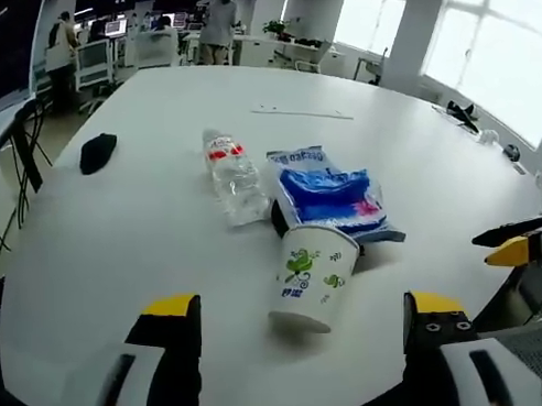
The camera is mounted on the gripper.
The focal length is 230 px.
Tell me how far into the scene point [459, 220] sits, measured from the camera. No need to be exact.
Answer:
33 cm
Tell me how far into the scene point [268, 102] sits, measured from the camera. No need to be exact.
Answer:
59 cm
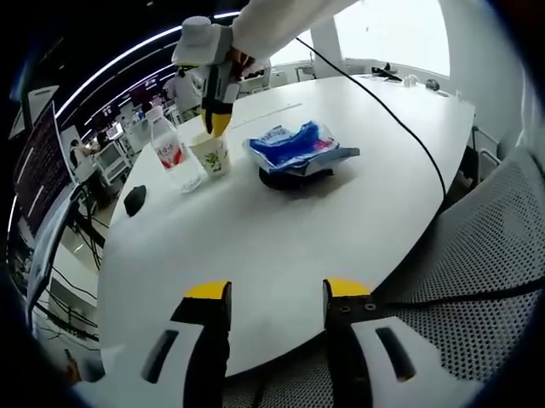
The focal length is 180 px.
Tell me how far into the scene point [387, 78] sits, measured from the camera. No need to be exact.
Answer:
103 cm
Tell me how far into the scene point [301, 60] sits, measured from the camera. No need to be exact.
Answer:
286 cm
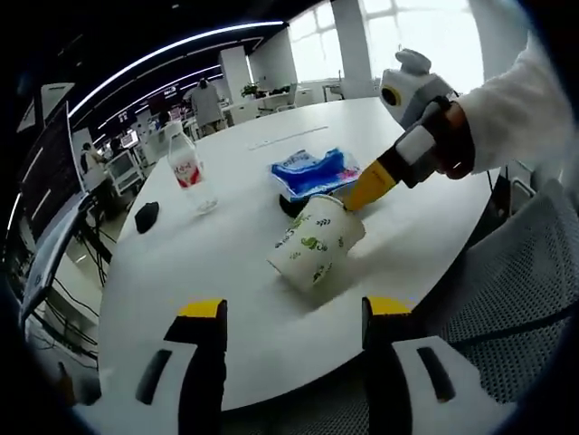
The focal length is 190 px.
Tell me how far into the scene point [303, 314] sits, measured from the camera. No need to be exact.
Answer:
17 cm
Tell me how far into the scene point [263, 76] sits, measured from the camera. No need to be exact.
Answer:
496 cm
